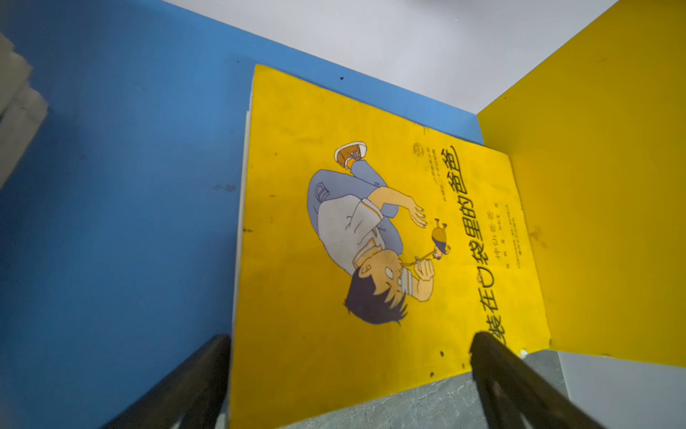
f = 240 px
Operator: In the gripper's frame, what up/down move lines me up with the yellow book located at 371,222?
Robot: up 0.024 meters
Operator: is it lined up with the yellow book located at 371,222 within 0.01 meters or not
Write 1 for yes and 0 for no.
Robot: 0
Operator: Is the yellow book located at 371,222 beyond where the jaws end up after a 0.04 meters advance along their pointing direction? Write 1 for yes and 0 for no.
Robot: 1
